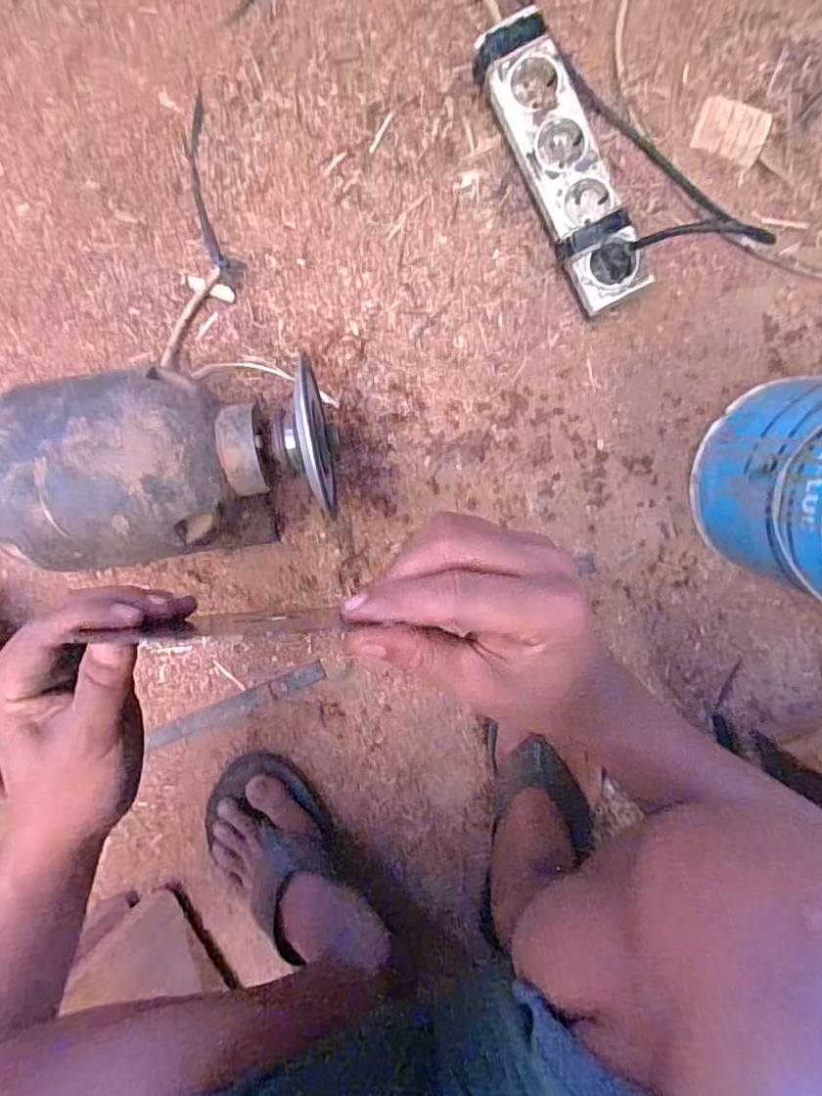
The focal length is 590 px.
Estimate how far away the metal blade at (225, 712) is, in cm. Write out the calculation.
Endpoints: (145, 745), (325, 669)
Actual size ≈ 18.1 cm
Apparent size = √((325 − 145)² + (745 − 669)²) = 195 px
Depth = focal length × actual size ÷ apparent size = 590 × 18.1 ÷ 195 = 54.8 cm
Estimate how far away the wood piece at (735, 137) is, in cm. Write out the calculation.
Endpoints: (697, 117), (764, 145)
Actual size ≈ 6.7 cm
Apparent size = √((764 − 697)² + (145 − 117)²) = 73 px
Depth = focal length × actual size ÷ apparent size = 590 × 6.7 ÷ 73 = 54.2 cm
